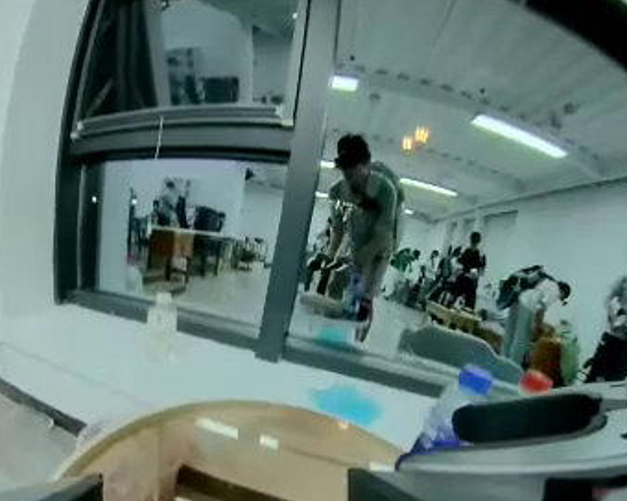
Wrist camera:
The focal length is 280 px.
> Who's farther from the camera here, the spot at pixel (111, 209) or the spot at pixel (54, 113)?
The spot at pixel (111, 209).
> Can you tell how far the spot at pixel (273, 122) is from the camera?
82.1 cm.
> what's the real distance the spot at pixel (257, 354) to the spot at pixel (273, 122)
68.8 cm.
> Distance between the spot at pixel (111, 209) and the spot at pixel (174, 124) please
57.1 cm.
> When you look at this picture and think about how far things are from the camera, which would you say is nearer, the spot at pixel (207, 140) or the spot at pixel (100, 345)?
The spot at pixel (100, 345).
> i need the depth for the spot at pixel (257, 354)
78.7 cm.
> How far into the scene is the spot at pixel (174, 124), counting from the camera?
83.0 cm.
